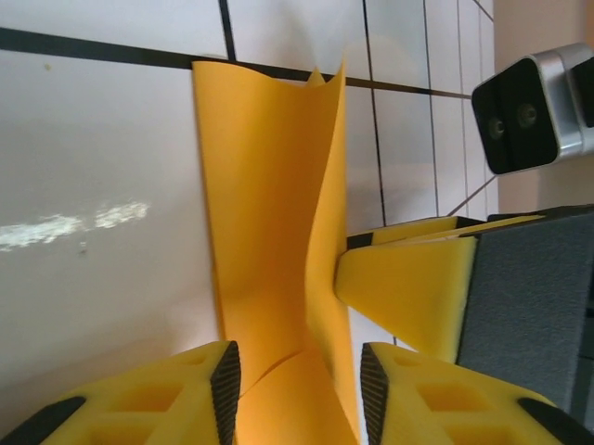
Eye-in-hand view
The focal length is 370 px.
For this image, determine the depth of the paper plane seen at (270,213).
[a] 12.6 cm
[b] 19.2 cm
a
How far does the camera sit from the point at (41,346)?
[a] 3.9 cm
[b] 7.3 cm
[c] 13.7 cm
b
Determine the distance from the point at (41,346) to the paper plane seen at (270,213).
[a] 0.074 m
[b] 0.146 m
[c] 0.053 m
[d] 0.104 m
a
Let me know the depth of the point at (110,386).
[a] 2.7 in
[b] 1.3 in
a
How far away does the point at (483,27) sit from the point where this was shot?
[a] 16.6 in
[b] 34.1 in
a
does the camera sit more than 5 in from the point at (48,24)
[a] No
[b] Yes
a
